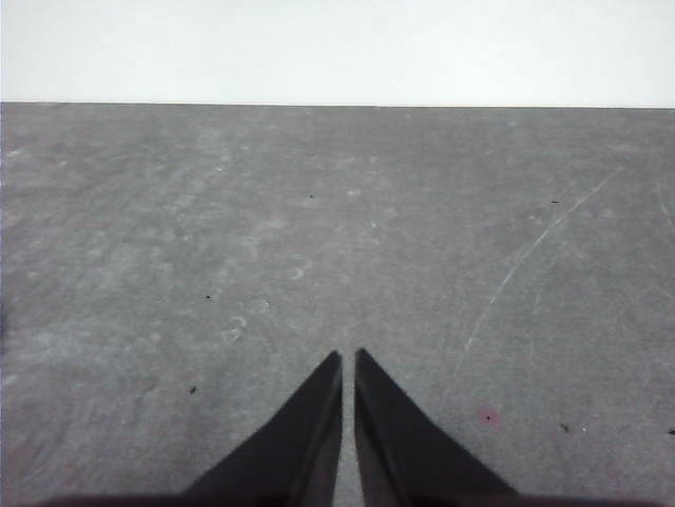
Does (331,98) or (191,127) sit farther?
(331,98)

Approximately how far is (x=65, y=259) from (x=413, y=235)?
0.914 ft

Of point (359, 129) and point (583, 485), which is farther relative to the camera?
point (359, 129)

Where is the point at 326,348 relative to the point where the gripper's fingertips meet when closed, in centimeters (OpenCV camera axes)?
(-1.3, 2.9, 16.8)

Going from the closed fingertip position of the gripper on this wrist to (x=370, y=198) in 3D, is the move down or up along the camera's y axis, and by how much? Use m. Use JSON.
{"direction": "up", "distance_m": 0.081}

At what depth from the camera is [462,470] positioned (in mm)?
71

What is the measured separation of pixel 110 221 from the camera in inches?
16.69

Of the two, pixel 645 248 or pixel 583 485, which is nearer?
pixel 583 485

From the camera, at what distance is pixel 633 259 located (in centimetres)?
36.5

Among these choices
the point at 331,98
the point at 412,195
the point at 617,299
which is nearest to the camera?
the point at 617,299

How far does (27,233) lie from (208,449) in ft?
0.952

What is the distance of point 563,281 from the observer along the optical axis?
34.3 cm

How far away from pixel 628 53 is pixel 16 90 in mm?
879

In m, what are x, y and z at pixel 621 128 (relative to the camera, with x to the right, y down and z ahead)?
(0.348, -0.156, 0.603)

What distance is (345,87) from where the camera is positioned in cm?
68.1

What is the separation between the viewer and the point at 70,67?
70.1cm

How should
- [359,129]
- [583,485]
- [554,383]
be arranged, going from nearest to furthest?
[583,485], [554,383], [359,129]

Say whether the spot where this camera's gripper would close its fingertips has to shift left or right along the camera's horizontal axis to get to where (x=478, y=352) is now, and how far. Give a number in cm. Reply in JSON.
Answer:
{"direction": "right", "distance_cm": 7.9}

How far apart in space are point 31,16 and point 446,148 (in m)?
0.607

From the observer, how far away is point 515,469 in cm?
22.5

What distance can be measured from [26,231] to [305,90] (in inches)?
16.22

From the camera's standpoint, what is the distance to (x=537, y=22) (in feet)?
2.006

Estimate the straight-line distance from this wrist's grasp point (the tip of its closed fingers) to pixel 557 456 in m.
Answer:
0.162

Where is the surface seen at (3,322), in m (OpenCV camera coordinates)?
(-0.225, 0.046, 0.313)

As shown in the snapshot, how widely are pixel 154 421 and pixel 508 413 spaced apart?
18.5 centimetres

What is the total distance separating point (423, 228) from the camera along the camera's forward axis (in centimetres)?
40.8

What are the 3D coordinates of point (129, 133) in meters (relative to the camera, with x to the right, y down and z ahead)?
(-0.277, -0.151, 0.611)
